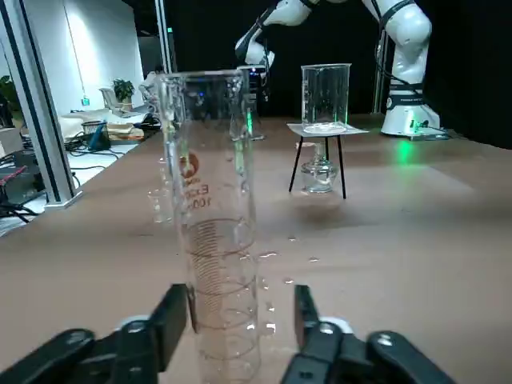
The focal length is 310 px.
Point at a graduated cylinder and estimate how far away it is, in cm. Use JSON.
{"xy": [209, 215], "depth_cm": 11.9}
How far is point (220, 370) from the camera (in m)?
0.144
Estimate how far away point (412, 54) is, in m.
1.025
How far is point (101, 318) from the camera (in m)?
0.330
